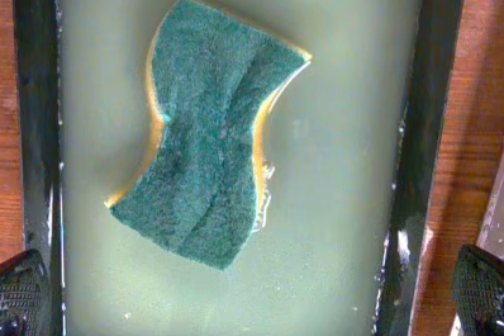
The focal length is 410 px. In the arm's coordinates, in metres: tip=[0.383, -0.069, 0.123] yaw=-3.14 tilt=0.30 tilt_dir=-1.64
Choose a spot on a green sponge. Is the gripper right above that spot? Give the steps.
Green sponge: at (208, 131)
Spot straight below the gripper: (247, 162)
Error right in the picture ≈ -0.018 m
Error up in the picture ≈ 0.015 m
Picture right, in the arm's axes = (cos(yaw), sin(yaw)) = (cos(-3.14), sin(-3.14)) = (-1.000, -0.002)
Picture up, in the arm's axes = (-sin(yaw), cos(yaw)) = (0.002, -1.000)
Move = error right × picture right + error up × picture up = -0.018 × (-1.000, -0.002) + 0.015 × (0.002, -1.000) = (0.018, -0.015) m
Goal = tip + move = (0.383, -0.069) + (0.018, -0.015) = (0.401, -0.084) m
Length of the move = √(0.018² + (-0.015)²) = 0.023 m
Lined up (within 0.02 m)? 0.023 ≥ 0.02, so no
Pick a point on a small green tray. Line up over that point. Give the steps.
Small green tray: at (423, 86)
Spot straight below the gripper: (247, 162)
Error right in the picture ≈ 0.086 m
Error up in the picture ≈ 0.037 m
Picture right, in the arm's axes = (cos(yaw), sin(yaw)) = (cos(-3.14), sin(-3.14)) = (-1.000, -0.002)
Picture up, in the arm's axes = (-sin(yaw), cos(yaw)) = (0.002, -1.000)
Move = error right × picture right + error up × picture up = 0.086 × (-1.000, -0.002) + 0.037 × (0.002, -1.000) = (-0.086, -0.037) m
Goal = tip + move = (0.383, -0.069) + (-0.086, -0.037) = (0.297, -0.106) m
Length of the move = √((-0.086)² + (-0.037)²) = 0.094 m
Already lined up (within 0.02 m)? 0.094 ≥ 0.02, so no
